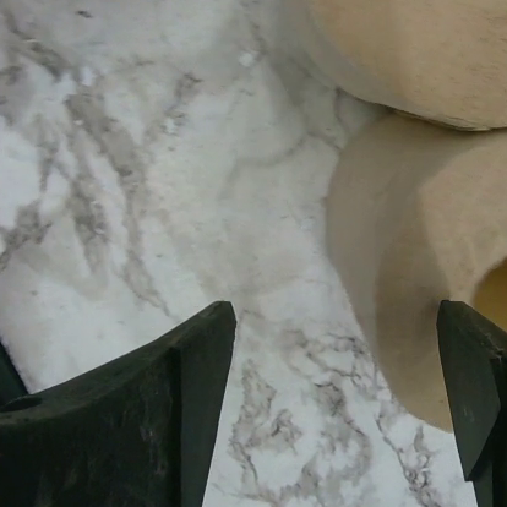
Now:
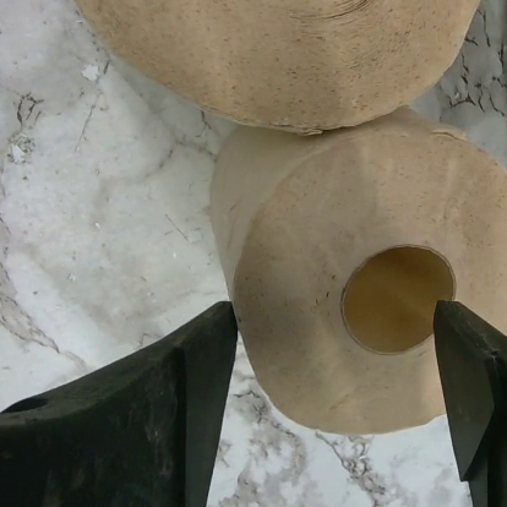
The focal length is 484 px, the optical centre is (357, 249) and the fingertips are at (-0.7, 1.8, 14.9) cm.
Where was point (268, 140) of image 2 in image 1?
[420, 135]
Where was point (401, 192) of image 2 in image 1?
out of view
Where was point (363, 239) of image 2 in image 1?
[504, 238]
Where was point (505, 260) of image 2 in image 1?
out of view
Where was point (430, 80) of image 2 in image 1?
out of view
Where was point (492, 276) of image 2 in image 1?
out of view
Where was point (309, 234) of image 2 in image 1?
[456, 225]
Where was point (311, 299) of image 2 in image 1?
[444, 289]
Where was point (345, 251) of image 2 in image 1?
[486, 247]
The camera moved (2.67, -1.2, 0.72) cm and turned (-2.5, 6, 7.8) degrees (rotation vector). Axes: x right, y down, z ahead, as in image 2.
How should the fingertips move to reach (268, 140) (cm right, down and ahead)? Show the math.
Match in image 1: (420, 135)
Lens distortion: small
With the camera's turn undone = (420, 135) rotated by (2.5, -6, -7.8) degrees = (352, 109)
Parallax in x = 352 - 268 = 84 px
Pixels from centre = 352 - 357 = -5 px
Depth = (focal length · move right - pixels from centre · move ahead) / parallax = (484 · 2.67 - (-5) · 0.72) / 84 = (1292.28 - (-3.6)) / 84 = 1295.88 / 84 = 15.4 cm
Right of the camera = (x - centre x) · depth / focal length = (268 - 357) · 15.4 / 484 = -2.8 cm
Down from the camera = (y - centre y) · depth / focal length = (140 - 249) · 15.4 / 484 = -3.5 cm
Offset = (right, down, depth) - fingertips = (-2.8, -3.5, 15.4) - (-0.7, 1.8, 14.9) = (-2.1, -5.3, 0.5) cm
Is that point where the fingertips would close? no
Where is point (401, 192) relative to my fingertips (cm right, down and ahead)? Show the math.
Match in image 1: out of view, so can't triangulate
Depth by eye ≈ 14.4 cm
Right of the camera = (x - centre x) · depth / focal length = (401 - 357) · 14.4 / 484 = 1.3 cm
Down from the camera = (y - centre y) · depth / focal length = (192 - 249) · 14.4 / 484 = -1.7 cm
Offset = (right, down, depth) - fingertips = (1.3, -1.7, 14.4) - (-0.7, 1.8, 14.9) = (2.0, -3.5, -0.5) cm
Is that point where the fingertips would close? no
